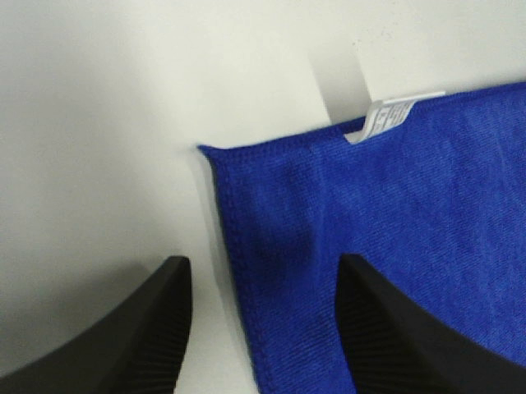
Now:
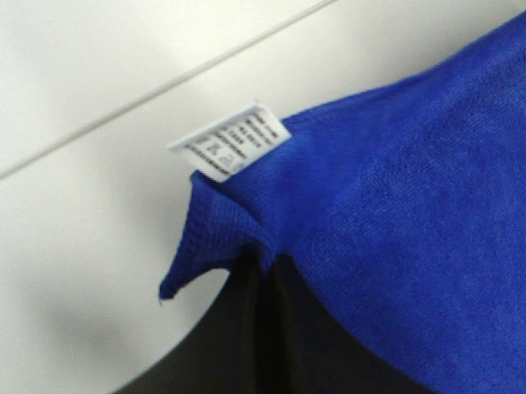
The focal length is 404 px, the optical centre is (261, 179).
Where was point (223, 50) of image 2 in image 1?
out of view
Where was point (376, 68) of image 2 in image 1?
out of view
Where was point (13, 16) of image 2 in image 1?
out of view
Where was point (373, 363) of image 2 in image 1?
on the gripper
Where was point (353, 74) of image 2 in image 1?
out of view
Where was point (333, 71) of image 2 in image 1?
out of view
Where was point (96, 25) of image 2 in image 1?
out of view
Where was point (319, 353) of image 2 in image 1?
on the gripper
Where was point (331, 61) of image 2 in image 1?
out of view
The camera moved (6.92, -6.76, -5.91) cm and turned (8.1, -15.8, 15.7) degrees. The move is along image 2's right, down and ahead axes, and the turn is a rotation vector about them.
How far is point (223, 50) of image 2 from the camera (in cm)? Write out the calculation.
Match in image 1: out of view, so can't triangulate
Estimated depth: about 24.8 cm
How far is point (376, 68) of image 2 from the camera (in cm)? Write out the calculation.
Match in image 1: out of view, so can't triangulate
Estimated depth: about 26.2 cm
